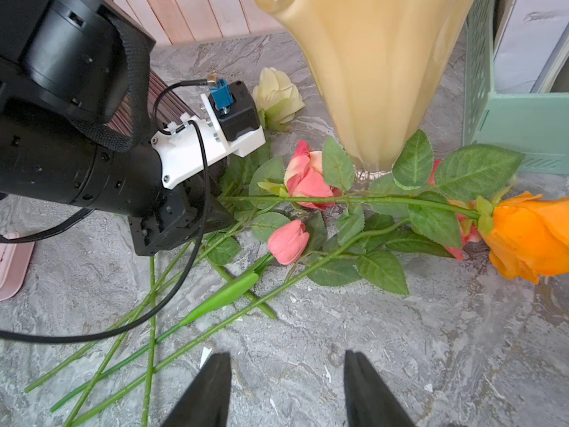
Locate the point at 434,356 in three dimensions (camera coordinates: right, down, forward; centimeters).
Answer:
(12.6, 11.2, 23.6)

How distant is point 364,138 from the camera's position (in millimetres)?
221

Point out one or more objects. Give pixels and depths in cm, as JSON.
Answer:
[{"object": "loose orange rose", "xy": [538, 237], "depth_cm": 19.7}]

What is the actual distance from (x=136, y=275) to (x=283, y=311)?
205 millimetres

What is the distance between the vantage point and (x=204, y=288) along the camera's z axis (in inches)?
12.98

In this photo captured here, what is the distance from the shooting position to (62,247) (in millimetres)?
432

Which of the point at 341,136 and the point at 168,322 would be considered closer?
the point at 341,136

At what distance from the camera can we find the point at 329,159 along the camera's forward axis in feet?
0.939

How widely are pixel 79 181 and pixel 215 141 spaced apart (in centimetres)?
9.4

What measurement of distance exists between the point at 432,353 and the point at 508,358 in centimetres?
5.5

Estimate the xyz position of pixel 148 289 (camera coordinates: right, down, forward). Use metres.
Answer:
(-0.168, 0.088, 0.353)

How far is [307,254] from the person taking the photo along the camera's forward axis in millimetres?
289

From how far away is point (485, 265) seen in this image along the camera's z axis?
0.253m

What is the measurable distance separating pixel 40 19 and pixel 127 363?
0.309 metres

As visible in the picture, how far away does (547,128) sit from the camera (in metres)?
0.224

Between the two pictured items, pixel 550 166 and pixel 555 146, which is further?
pixel 550 166

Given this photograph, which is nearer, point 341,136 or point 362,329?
point 341,136

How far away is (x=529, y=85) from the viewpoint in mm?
252
